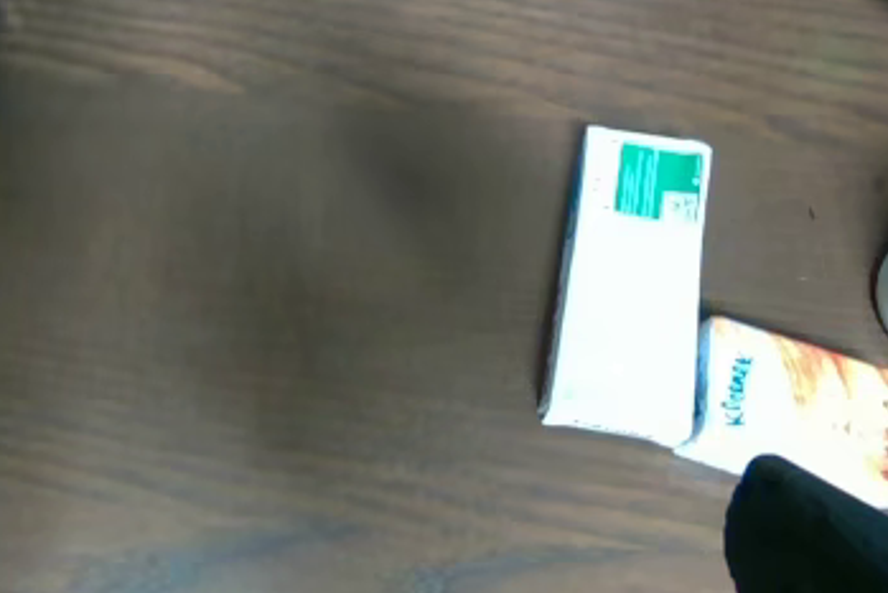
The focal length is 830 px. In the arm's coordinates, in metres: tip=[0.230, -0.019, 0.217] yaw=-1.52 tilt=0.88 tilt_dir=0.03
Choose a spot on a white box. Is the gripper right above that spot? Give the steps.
White box: pixel (619, 393)
Where the gripper would land: (313, 556)
Offset right in the picture ≈ 0.110 m
Offset up in the picture ≈ 0.055 m
Picture right, in the arm's axes = (cos(yaw), sin(yaw)) = (cos(-1.52), sin(-1.52)) = (0.051, -0.999)
Picture up, in the arm's axes = (-sin(yaw), cos(yaw)) = (0.999, 0.051)
Move = offset right × picture right + offset up × picture up = 0.110 × (0.051, -0.999) + 0.055 × (0.999, 0.051) = (0.061, -0.107) m
New position = tip + move = (0.230, -0.019) + (0.061, -0.107) = (0.291, -0.126) m
Distance to move = √(0.061² + (-0.107)²) = 0.123 m
Lined up (within 0.02 m)? 0.123 ≥ 0.02, so no
